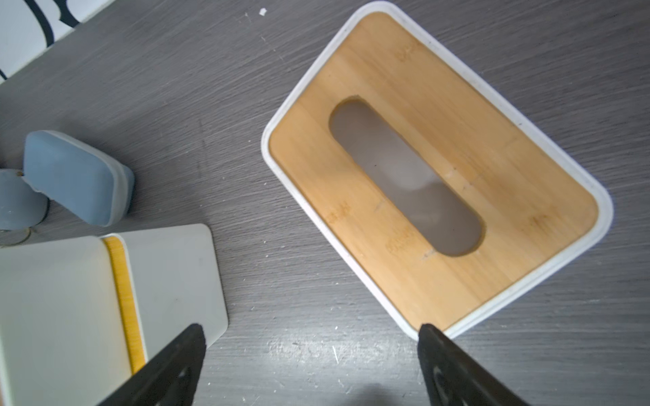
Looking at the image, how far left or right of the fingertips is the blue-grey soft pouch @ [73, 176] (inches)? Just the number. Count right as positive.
-11.8
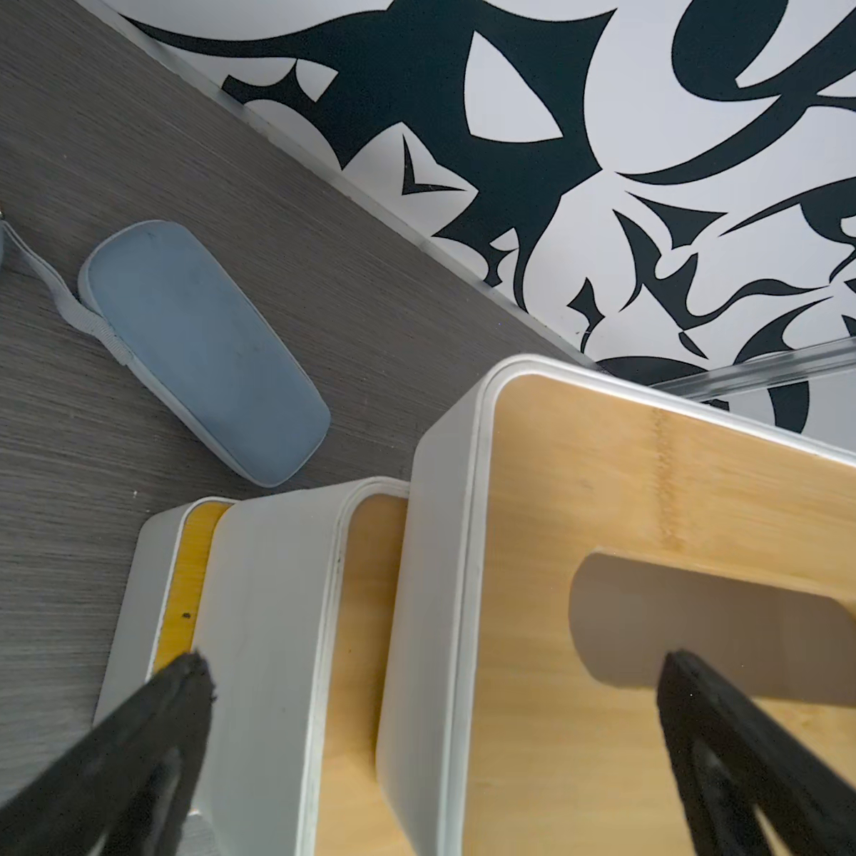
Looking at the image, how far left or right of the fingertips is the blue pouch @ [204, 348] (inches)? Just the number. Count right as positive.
-5.5
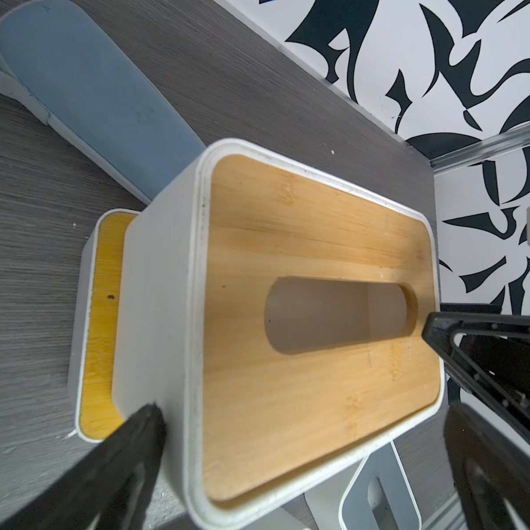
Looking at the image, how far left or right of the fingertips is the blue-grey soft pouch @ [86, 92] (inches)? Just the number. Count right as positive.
-6.5
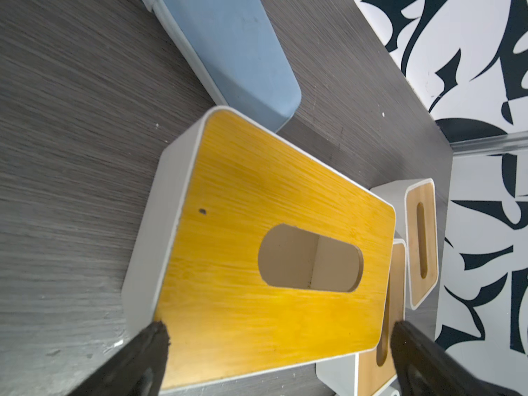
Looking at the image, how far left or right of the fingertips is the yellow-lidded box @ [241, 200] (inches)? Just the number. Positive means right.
-0.7
